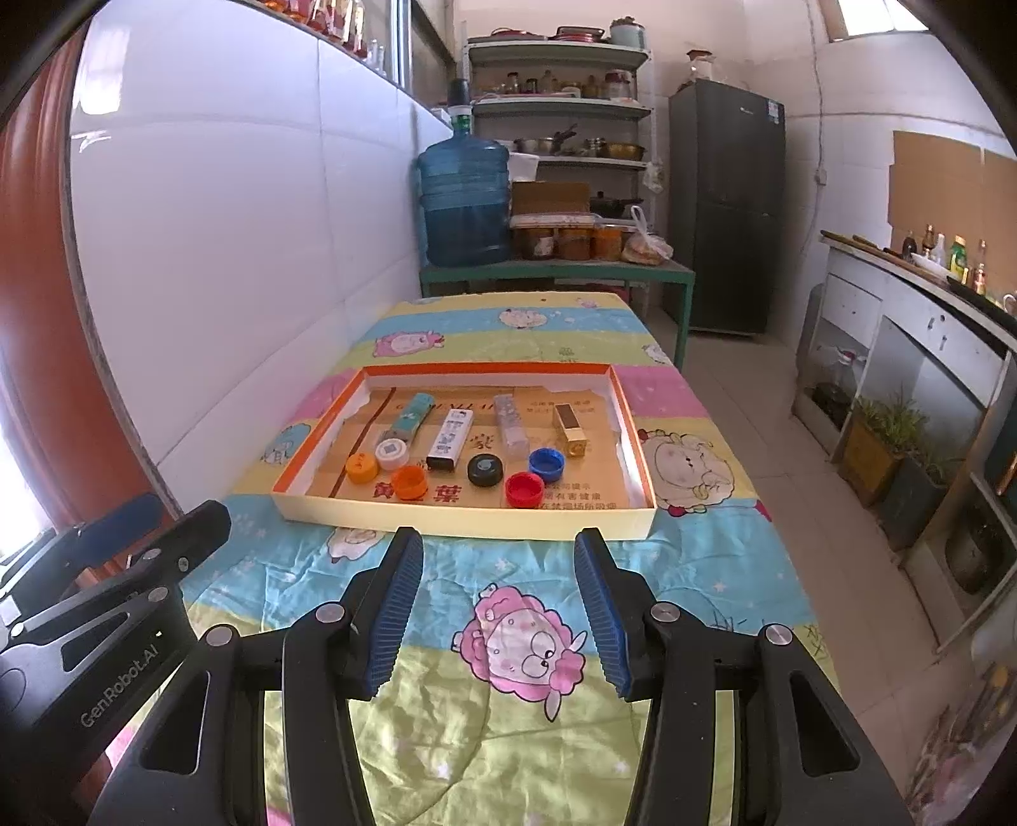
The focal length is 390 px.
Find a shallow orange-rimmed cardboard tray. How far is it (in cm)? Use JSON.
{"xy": [552, 382], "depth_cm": 44.8}
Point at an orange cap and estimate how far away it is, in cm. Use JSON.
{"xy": [361, 466], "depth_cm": 33.2}
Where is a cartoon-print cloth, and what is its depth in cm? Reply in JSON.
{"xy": [499, 721], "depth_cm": 17.1}
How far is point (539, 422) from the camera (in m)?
0.396
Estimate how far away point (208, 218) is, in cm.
26.7
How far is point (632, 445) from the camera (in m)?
0.326
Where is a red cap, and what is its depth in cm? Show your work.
Pixel: (524, 488)
Edges: (505, 489), (543, 489)
Span in the image = 543 − 505 = 38 px
Actual span ≈ 3.1 cm
Depth = focal length × actual span / span in the image = 390 × 3.1 / 38 = 31.8 cm
